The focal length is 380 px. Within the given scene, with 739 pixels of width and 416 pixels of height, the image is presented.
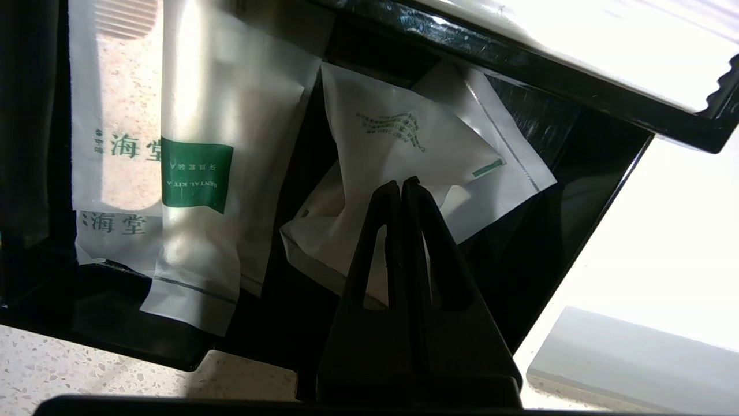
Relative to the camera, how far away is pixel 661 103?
10.3cm

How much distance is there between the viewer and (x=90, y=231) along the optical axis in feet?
0.511

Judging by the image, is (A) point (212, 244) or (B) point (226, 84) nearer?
(B) point (226, 84)

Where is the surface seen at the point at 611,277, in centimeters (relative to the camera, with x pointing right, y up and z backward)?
(22.6, -6.0, -34.9)

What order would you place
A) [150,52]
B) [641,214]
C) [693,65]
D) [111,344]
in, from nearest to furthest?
[693,65] → [150,52] → [111,344] → [641,214]

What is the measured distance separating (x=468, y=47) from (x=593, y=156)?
0.247ft

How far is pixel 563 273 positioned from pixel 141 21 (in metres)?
0.172

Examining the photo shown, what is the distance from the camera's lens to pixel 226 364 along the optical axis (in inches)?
8.40

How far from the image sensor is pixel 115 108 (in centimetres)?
13.5

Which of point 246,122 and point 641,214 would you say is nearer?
point 246,122

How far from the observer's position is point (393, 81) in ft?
0.468

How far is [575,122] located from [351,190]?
0.315 feet

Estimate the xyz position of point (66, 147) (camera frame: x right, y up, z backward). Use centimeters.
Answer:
(-12.3, 2.6, -15.1)

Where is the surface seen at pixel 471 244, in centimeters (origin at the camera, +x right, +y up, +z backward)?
(4.8, -1.4, -17.5)

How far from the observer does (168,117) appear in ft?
0.440

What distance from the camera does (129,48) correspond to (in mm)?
127

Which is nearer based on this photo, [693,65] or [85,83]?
[693,65]

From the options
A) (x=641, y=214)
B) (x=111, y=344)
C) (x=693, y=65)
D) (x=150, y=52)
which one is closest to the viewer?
(x=693, y=65)

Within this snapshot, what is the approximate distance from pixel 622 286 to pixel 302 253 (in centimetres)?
33.3

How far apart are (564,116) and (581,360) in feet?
0.656

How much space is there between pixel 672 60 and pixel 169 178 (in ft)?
0.544

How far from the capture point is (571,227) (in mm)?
141

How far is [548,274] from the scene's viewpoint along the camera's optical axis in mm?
147
